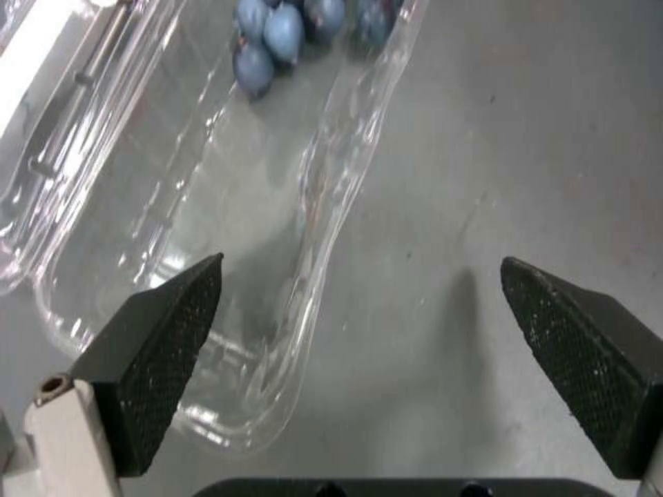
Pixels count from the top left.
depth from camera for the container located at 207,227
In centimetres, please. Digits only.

15.4

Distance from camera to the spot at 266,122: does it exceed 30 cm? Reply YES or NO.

NO

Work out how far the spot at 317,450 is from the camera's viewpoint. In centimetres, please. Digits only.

12.8

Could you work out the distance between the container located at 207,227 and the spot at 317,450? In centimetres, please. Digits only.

8.8

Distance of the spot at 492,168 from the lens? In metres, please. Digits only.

0.152

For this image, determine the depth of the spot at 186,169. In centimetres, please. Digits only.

16.3

